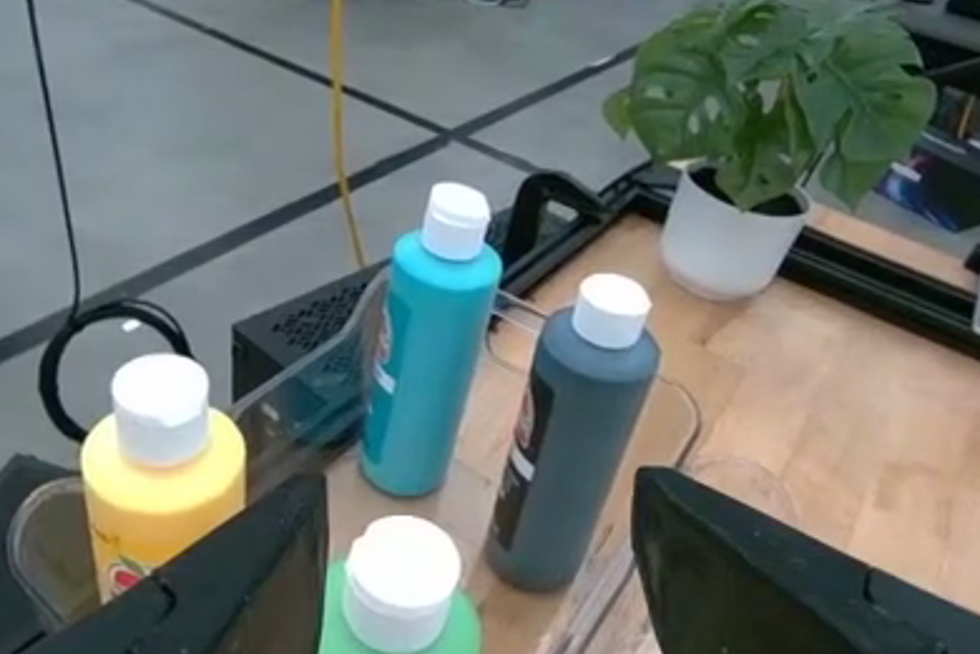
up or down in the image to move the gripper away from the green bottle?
up
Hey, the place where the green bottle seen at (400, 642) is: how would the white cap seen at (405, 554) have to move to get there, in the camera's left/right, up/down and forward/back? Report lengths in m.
left: 0.00, down: 0.02, forward: 0.00
